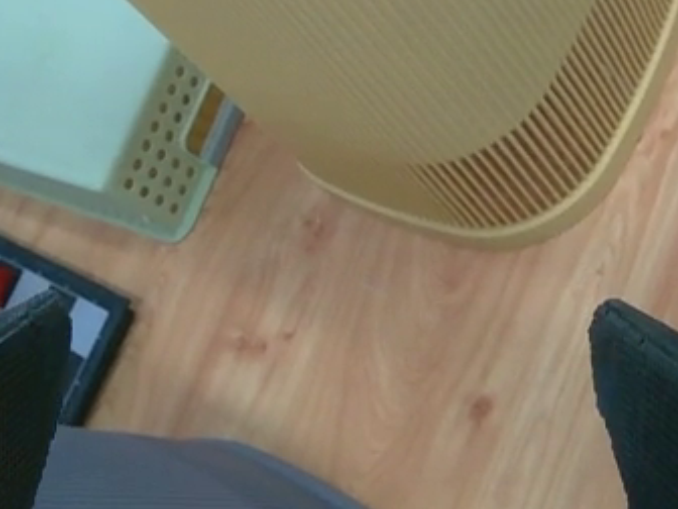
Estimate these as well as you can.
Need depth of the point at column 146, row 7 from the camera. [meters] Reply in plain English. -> It's roughly 0.371 m from the lens.
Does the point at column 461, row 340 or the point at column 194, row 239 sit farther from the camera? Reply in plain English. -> The point at column 194, row 239 is further away.
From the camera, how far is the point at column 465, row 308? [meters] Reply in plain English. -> Depth: 0.518 m.
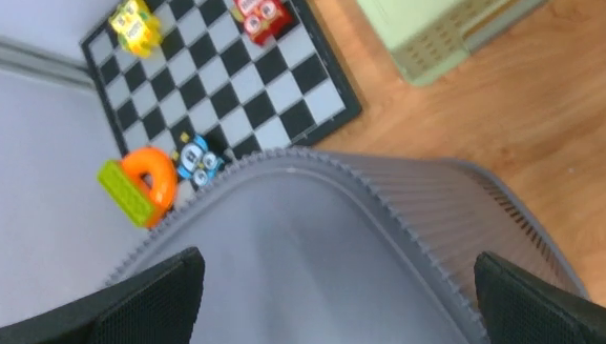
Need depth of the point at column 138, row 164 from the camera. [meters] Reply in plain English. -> It's roughly 0.577 m from the lens.
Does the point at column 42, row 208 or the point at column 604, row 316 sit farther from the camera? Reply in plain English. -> The point at column 42, row 208 is further away.
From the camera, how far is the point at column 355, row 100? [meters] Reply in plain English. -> Depth: 0.464 m.
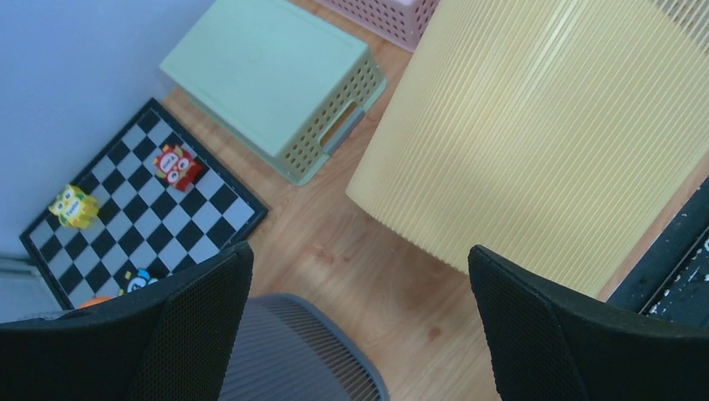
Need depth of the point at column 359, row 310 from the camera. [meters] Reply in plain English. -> It's roughly 0.452 m from the lens.
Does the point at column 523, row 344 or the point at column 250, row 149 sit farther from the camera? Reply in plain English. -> The point at column 250, row 149 is further away.
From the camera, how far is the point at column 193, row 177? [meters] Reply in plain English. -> Depth: 0.539 m.
